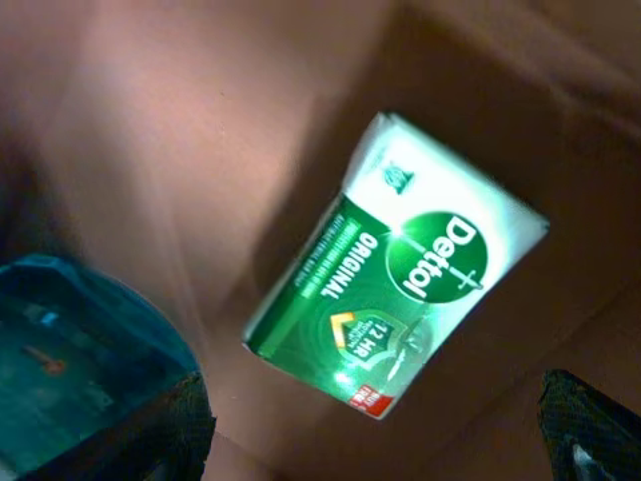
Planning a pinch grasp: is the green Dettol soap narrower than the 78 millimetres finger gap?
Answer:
Yes
